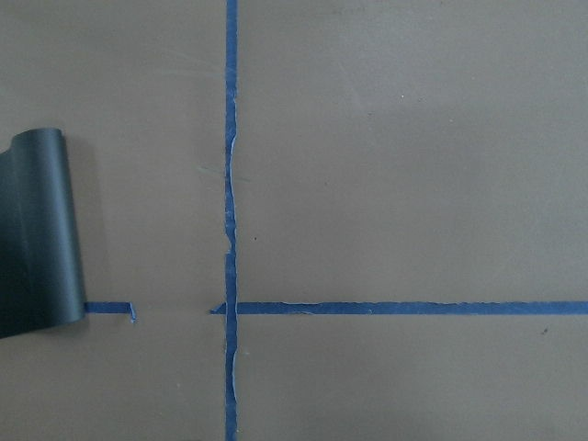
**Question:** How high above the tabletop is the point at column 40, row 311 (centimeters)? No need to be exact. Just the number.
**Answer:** 2

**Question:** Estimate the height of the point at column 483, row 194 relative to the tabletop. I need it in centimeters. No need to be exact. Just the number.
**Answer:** 0

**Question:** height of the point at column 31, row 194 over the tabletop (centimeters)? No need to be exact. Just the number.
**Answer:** 2

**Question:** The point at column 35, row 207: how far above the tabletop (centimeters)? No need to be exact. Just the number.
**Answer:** 2

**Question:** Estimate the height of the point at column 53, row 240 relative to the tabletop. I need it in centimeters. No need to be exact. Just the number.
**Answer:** 2

